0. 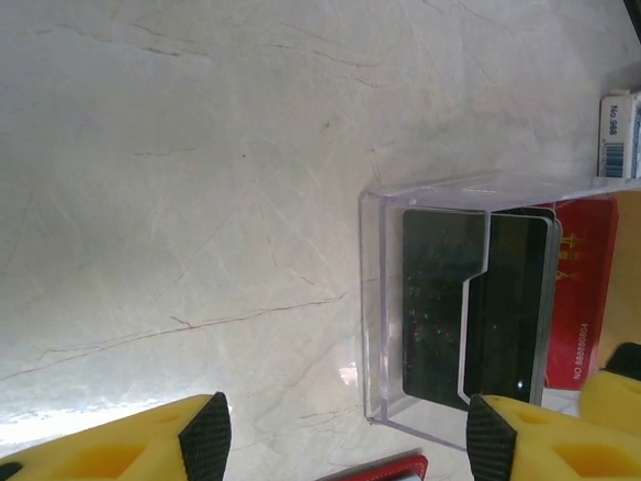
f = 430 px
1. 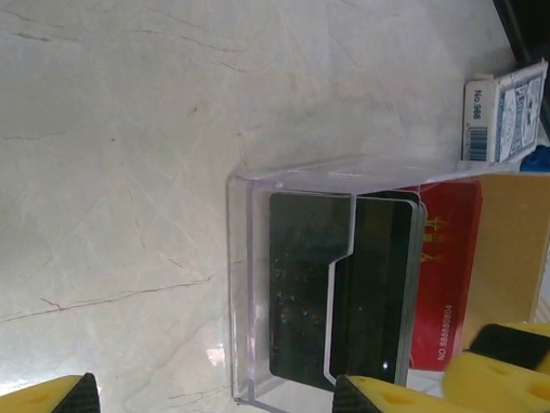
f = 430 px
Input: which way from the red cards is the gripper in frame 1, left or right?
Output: Left.
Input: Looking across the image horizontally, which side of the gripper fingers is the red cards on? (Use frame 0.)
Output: Right.
